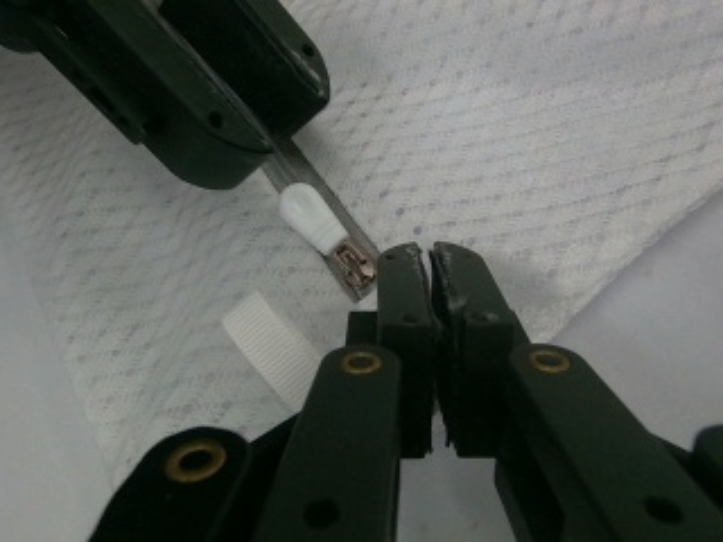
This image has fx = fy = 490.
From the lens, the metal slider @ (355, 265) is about 10.6 cm away.
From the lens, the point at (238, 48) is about 10.7 cm away.
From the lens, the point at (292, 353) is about 9.2 cm away.
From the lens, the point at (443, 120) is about 13.2 cm away.
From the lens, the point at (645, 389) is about 9.5 cm away.
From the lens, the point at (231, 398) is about 10.3 cm away.
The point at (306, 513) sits 4.6 cm from the camera.
